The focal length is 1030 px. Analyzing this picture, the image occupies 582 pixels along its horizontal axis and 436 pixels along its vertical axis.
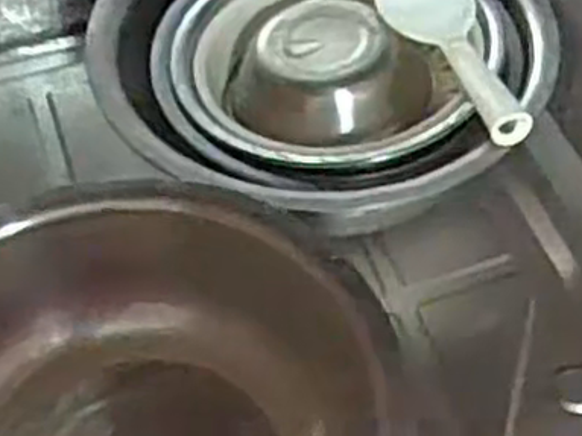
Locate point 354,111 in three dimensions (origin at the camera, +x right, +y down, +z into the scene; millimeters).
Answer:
(49, -81, 786)

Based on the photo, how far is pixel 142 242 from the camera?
660 millimetres

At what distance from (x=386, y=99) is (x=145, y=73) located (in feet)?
0.586

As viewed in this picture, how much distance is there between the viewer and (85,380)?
696mm

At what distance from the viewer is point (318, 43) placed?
0.770m

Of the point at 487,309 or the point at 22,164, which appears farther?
the point at 22,164

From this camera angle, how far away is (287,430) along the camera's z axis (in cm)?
65.1

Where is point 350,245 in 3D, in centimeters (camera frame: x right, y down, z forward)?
(4.5, 2.1, 77.9)

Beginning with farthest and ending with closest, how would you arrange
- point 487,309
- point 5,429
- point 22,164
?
point 22,164 > point 487,309 > point 5,429

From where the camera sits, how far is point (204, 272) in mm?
658

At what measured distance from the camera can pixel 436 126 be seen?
0.708 metres

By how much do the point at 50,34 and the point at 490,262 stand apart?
1.427 ft

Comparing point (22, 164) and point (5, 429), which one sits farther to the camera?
point (22, 164)

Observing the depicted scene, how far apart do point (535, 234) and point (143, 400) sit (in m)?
0.311

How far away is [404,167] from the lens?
2.351ft

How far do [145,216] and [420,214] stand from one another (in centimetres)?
22.9

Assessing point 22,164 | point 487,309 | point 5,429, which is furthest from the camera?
point 22,164

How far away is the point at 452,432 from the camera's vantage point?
2.238ft

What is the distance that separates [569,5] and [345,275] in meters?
0.296

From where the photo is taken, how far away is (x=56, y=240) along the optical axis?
654mm

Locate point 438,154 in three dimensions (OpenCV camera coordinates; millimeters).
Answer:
(104, -45, 718)

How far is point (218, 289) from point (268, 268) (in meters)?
0.038
